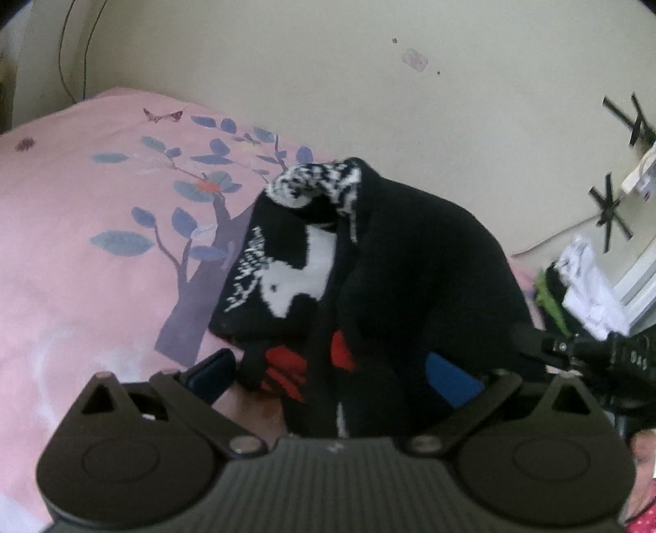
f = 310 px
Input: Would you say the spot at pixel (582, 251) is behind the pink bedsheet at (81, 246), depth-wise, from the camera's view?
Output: Yes.
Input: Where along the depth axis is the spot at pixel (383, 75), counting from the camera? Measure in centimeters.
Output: 36.8 centimeters.
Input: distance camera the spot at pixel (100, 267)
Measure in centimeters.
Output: 14.9 centimeters.
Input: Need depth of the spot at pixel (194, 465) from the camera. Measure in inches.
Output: 1.9 inches.
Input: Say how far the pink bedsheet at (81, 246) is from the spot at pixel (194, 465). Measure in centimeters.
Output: 18.0 centimeters.
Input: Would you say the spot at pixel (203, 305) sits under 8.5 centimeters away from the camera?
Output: No.
